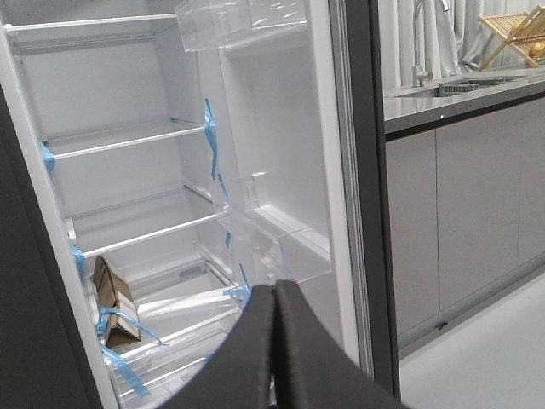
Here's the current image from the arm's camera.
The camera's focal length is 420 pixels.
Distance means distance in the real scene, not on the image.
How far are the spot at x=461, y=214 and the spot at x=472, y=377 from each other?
roughly 0.51 m

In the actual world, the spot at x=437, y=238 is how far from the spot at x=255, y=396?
My estimate is 1.42 m.

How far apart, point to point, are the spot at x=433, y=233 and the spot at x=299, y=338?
Estimated: 1.38 m.

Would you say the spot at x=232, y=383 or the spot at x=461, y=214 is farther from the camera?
The spot at x=461, y=214 is further.

